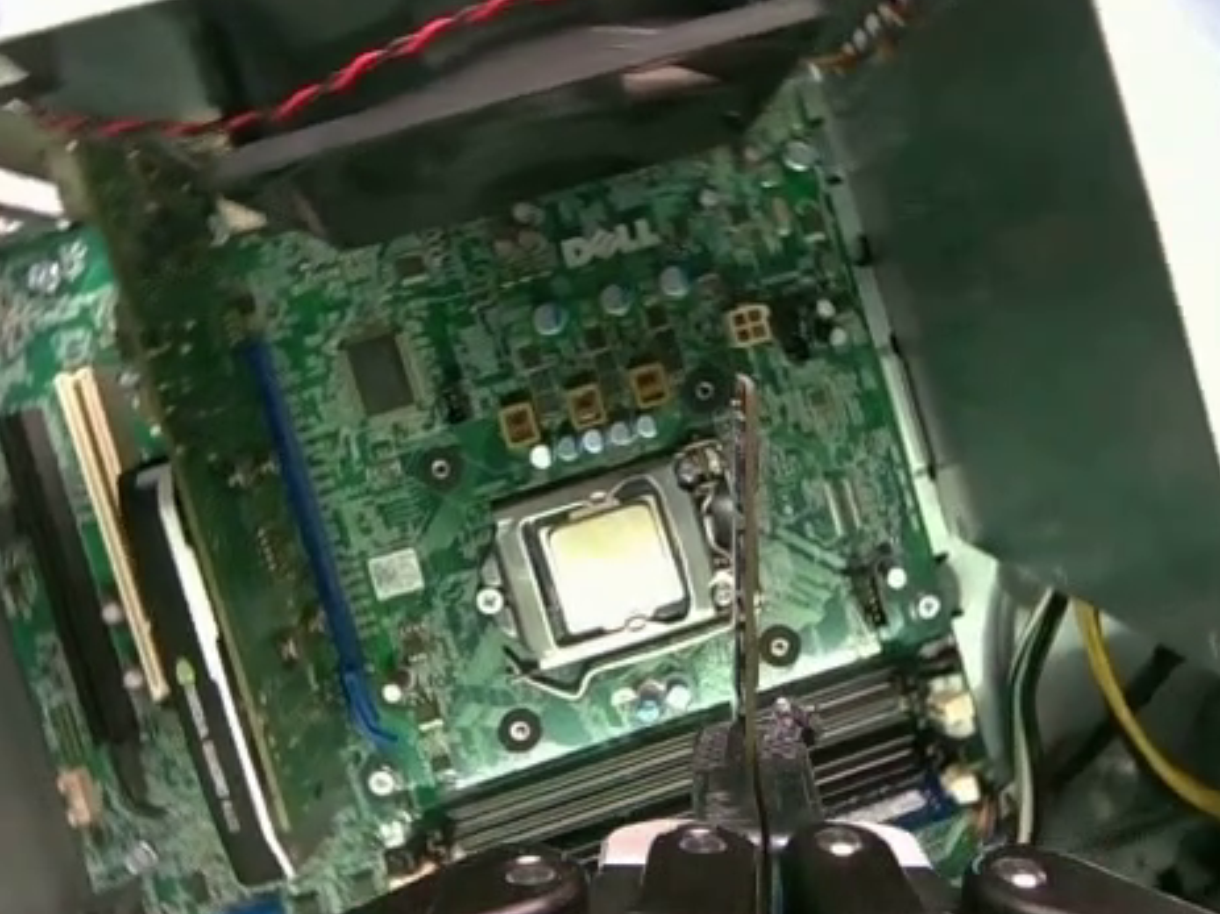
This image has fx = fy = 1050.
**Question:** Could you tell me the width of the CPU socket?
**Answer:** Approximately 57 mm.

